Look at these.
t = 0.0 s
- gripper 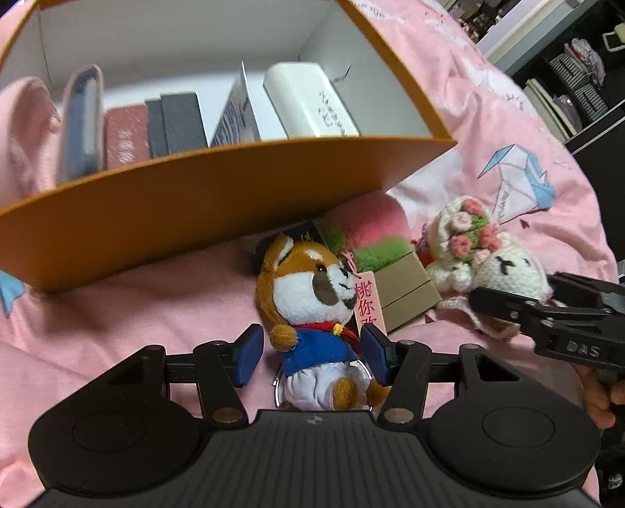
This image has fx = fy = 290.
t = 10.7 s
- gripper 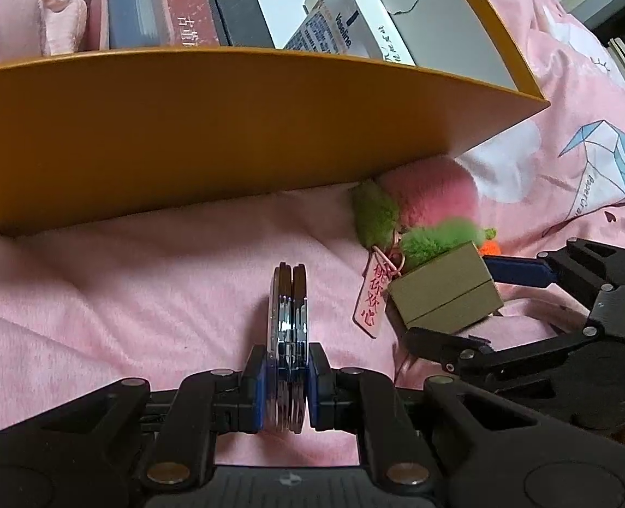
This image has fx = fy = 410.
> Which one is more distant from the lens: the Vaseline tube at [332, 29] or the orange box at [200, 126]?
Vaseline tube
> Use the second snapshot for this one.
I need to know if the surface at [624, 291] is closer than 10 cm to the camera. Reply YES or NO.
NO
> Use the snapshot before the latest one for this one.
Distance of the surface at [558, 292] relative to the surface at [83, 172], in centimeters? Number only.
32.0
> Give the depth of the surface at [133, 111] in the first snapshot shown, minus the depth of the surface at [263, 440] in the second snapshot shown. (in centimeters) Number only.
-5.6
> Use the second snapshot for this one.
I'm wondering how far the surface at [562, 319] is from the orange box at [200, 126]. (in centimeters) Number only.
23.9
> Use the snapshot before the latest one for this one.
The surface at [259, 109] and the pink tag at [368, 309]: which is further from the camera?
surface at [259, 109]
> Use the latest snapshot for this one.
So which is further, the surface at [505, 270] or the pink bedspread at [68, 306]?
surface at [505, 270]
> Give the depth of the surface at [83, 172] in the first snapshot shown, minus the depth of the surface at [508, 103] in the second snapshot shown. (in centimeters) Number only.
-10.5
